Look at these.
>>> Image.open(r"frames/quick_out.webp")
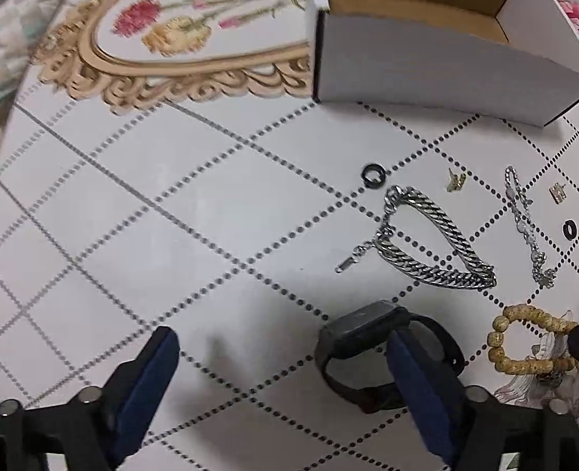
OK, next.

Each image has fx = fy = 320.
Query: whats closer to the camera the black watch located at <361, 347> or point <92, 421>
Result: point <92, 421>
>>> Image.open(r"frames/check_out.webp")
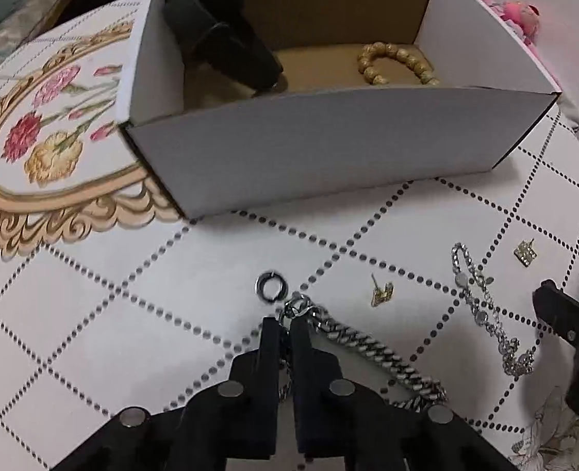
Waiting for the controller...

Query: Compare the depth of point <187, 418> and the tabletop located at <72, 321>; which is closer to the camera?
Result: point <187, 418>
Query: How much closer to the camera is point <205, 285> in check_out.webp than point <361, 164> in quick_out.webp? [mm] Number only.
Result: 32
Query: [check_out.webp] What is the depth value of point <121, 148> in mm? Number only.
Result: 160
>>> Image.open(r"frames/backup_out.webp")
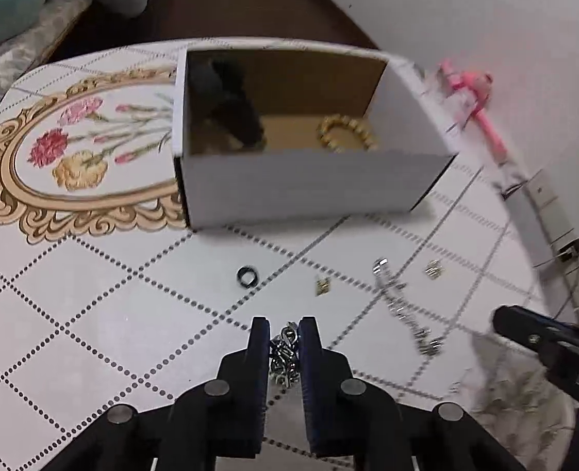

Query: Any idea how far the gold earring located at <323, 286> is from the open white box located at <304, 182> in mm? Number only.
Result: 68
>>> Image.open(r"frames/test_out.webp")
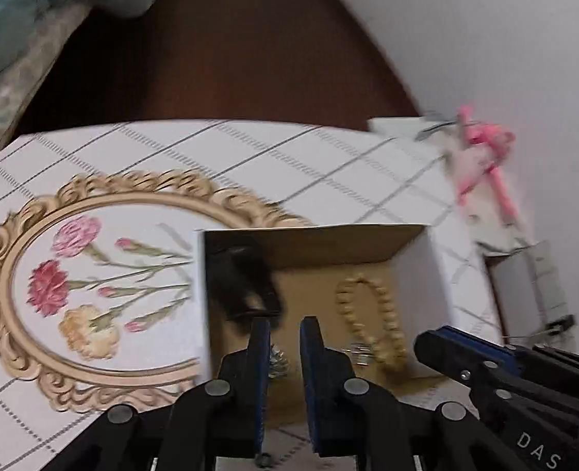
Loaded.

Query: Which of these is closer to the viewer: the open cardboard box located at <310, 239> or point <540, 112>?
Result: open cardboard box located at <310, 239>
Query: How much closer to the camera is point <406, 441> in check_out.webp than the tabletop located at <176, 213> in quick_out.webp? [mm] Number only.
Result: 101
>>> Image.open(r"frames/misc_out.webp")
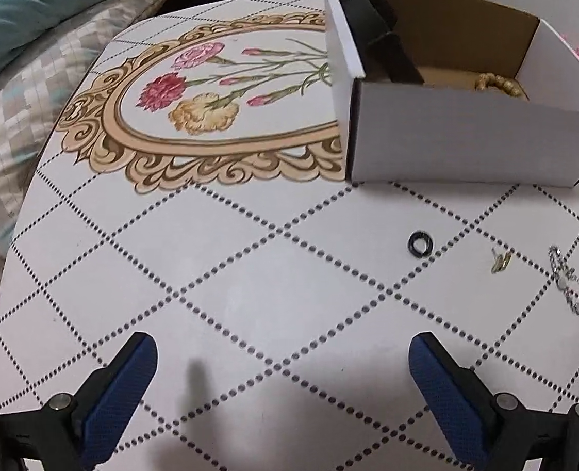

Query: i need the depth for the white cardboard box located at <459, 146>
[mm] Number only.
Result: 137
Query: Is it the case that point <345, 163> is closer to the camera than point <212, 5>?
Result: Yes
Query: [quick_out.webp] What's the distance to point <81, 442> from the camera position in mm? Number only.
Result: 51
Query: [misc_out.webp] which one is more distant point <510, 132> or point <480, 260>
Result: point <480, 260>
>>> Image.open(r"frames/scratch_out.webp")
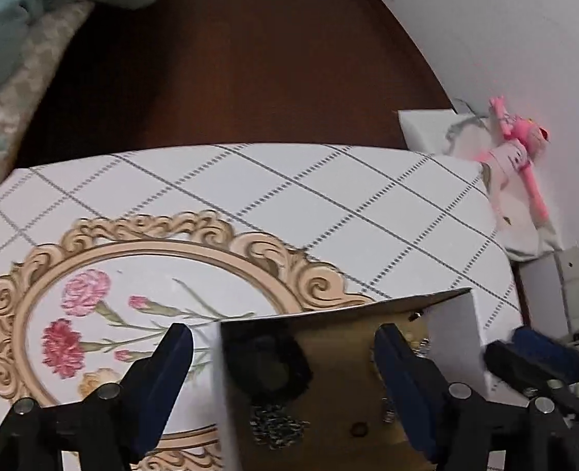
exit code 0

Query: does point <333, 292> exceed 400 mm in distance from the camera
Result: No
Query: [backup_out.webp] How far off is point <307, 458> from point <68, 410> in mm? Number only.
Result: 144
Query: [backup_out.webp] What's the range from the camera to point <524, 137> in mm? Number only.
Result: 628
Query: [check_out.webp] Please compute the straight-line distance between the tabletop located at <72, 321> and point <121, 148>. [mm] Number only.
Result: 99
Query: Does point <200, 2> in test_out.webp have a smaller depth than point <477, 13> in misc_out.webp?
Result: No
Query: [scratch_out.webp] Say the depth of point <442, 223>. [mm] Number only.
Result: 296
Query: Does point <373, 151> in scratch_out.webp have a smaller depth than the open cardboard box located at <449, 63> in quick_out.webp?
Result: No
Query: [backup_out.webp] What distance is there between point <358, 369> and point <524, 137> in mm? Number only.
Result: 798
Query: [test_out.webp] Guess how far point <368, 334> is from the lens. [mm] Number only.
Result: 252
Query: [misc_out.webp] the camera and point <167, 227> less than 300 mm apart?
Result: Yes
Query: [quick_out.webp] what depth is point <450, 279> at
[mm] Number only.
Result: 155
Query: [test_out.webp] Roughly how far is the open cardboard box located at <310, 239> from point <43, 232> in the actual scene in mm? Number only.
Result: 236
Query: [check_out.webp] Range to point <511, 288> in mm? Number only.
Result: 135
